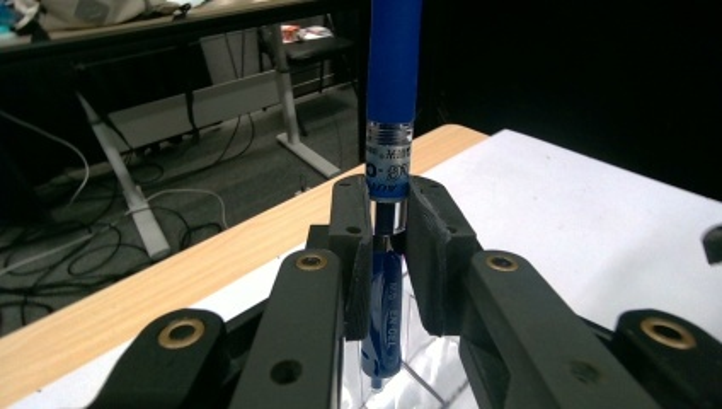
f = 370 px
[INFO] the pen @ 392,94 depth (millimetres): 97
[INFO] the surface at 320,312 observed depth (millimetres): 60
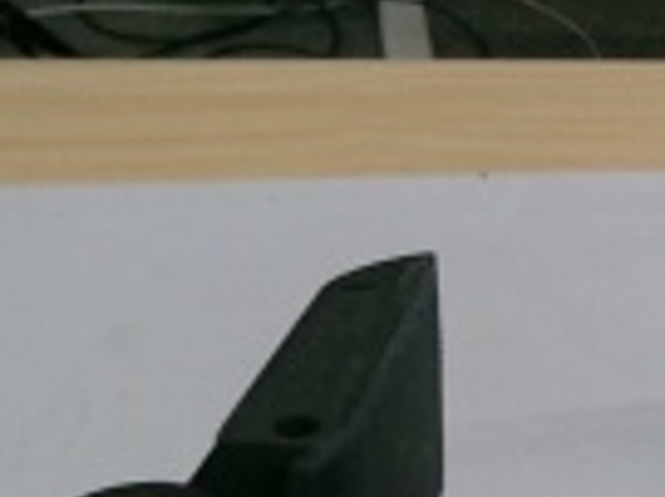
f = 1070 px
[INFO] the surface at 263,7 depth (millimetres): 1681
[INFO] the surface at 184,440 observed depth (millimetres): 271
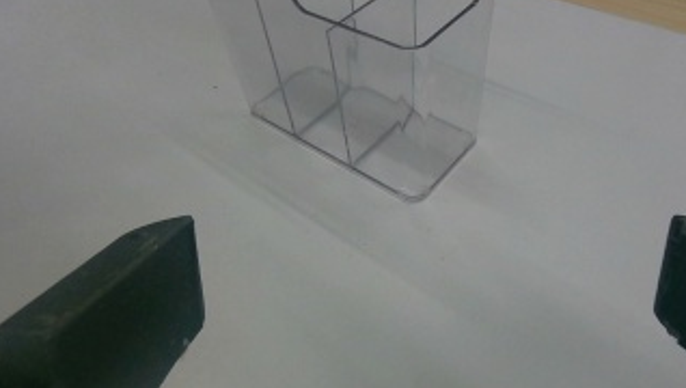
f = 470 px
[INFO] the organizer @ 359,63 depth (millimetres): 185
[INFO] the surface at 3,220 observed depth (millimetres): 258
